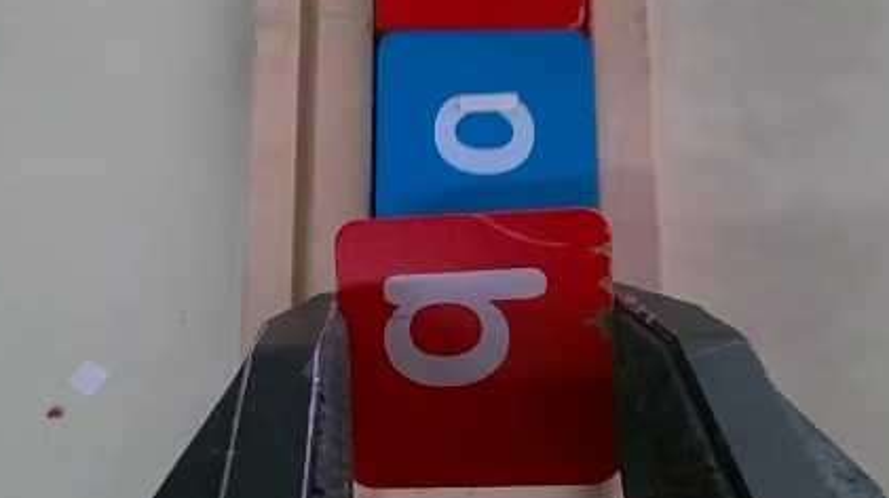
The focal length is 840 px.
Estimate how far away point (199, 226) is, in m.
0.12
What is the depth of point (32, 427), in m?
0.12
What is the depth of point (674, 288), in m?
0.12
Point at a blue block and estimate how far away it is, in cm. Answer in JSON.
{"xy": [486, 112], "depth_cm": 11.6}
